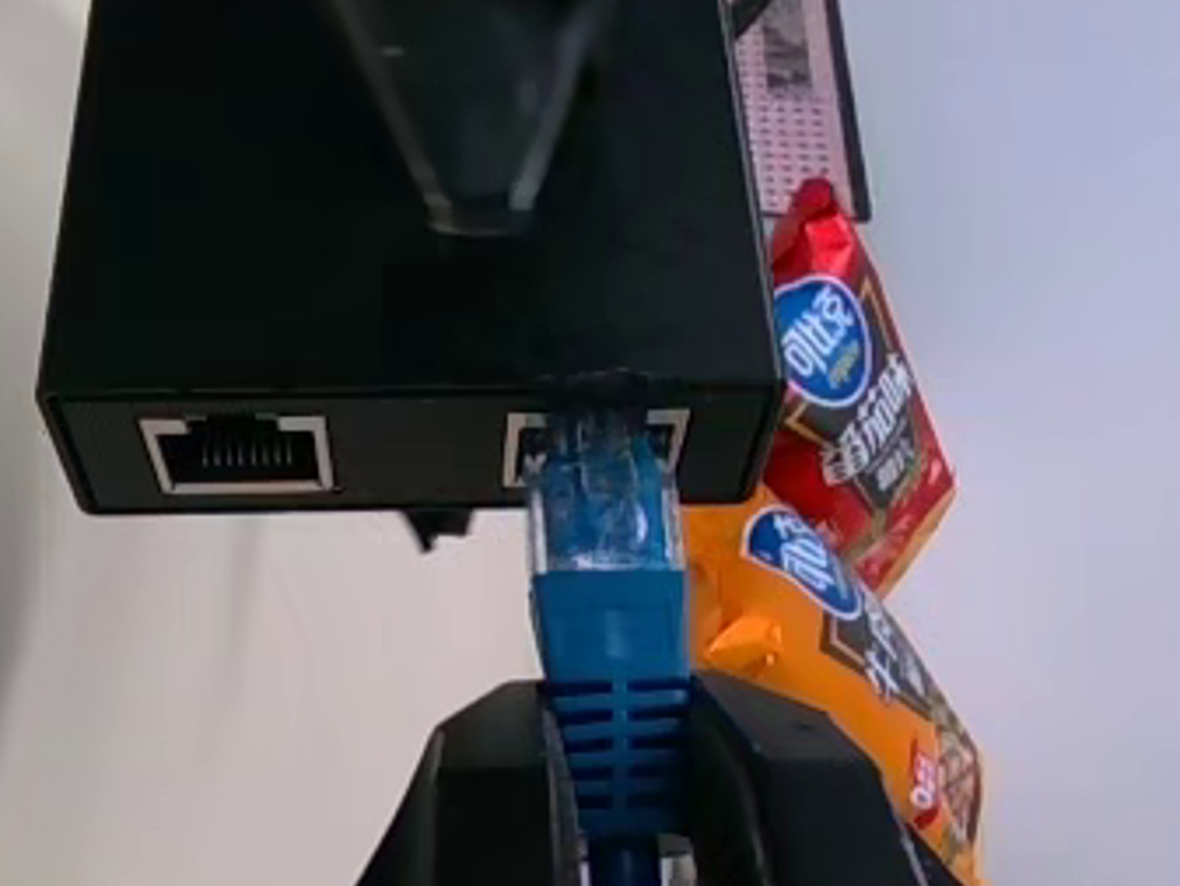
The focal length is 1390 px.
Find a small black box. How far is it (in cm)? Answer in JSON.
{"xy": [264, 344], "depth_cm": 10.6}
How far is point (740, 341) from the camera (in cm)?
10.8
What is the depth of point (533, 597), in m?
0.098
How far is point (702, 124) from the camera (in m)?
0.116
